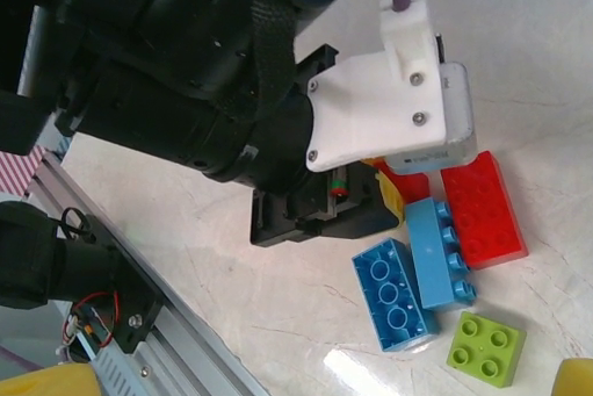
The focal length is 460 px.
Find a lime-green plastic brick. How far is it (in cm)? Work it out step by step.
Position in the image: (486, 347)
Edge pixels: (476, 377), (495, 322)
Apparent size = √((495 - 476)² + (377 - 322)²) = 58 px
Real size ≈ 3.1 cm
Distance from the camera = focal length · real size / apparent size = 460 · 3.1 / 58 = 24.6 cm
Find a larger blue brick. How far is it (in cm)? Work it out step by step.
Position in the image: (385, 272)
Edge pixels: (374, 247), (412, 343)
Apparent size = √((412 - 374)² + (343 - 247)²) = 103 px
Real size ≈ 6.4 cm
Distance from the camera = focal length · real size / apparent size = 460 · 6.4 / 103 = 28.6 cm
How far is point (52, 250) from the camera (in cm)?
42.6
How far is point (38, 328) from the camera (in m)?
0.571
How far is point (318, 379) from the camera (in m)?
0.320
